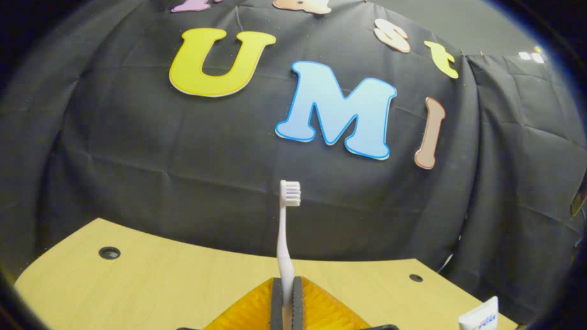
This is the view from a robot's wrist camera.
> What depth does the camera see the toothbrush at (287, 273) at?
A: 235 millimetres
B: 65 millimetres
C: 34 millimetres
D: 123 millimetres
D
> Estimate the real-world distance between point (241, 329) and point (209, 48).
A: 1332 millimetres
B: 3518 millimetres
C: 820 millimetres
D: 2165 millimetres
C
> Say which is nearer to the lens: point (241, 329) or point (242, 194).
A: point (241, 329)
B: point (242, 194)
A
